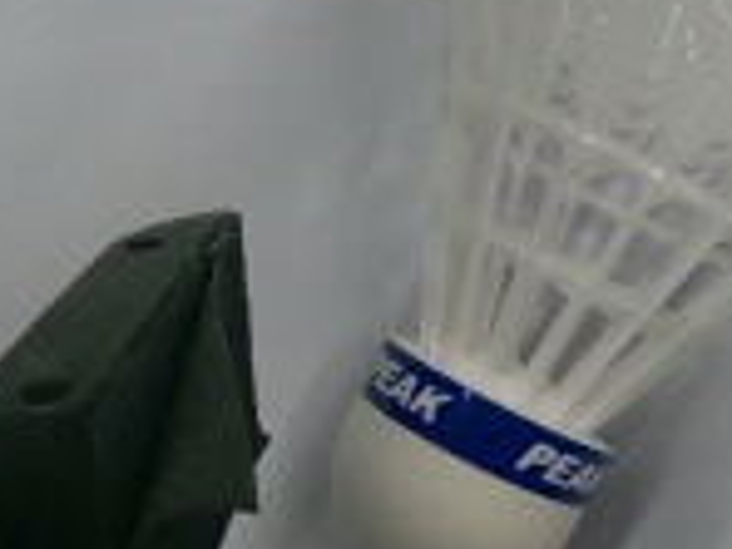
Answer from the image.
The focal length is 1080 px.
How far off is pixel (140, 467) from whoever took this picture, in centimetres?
Approx. 7.9 centimetres
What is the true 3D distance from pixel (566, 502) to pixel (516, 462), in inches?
Approx. 0.3 inches
